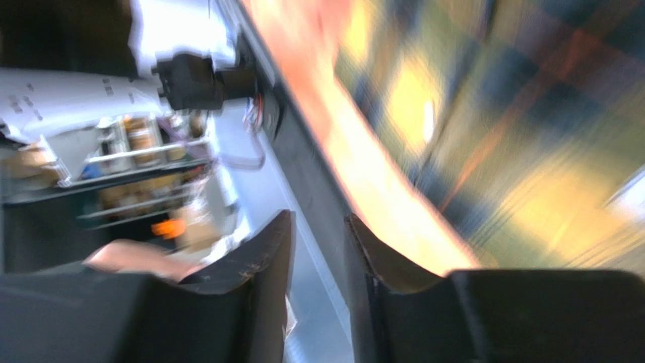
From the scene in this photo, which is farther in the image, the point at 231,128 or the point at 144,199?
the point at 144,199

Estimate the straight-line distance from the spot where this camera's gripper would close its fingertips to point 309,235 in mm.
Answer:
354

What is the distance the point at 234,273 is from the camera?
76mm

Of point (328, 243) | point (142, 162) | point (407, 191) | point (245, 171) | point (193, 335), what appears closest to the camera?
point (193, 335)

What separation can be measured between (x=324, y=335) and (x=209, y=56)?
0.47 metres

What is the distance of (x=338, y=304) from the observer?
45.5 centimetres

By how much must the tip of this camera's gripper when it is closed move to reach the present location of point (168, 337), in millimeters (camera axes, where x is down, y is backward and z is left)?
(1, 113, 16)

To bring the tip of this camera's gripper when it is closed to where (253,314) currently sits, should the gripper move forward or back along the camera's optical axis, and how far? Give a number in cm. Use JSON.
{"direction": "back", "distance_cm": 8.6}

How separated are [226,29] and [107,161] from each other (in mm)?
4202

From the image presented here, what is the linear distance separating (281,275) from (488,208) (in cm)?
17.8

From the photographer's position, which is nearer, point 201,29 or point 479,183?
point 479,183

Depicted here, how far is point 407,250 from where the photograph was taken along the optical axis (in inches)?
12.14

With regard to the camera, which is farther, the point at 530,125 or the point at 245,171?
the point at 245,171

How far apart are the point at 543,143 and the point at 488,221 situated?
0.07m

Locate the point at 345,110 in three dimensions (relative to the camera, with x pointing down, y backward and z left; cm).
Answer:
(-7.5, -35.0, -3.0)

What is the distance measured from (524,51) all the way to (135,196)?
15.947 feet

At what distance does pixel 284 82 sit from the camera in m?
0.47

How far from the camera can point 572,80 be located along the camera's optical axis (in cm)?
16.6

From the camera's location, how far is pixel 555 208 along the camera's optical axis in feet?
0.61

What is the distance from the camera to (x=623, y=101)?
15.0cm

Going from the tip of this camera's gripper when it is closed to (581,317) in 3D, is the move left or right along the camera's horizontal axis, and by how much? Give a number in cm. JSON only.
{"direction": "right", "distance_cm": 2.6}

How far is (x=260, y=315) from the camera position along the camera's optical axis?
0.07 meters

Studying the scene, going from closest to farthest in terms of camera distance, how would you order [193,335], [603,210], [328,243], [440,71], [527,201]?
1. [193,335]
2. [603,210]
3. [527,201]
4. [440,71]
5. [328,243]

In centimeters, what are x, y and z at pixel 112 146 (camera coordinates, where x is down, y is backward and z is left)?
(-43.1, -409.3, 261.5)

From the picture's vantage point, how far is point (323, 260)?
0.47m

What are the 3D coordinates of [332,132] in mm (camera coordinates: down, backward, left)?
(-56, -383, -17)
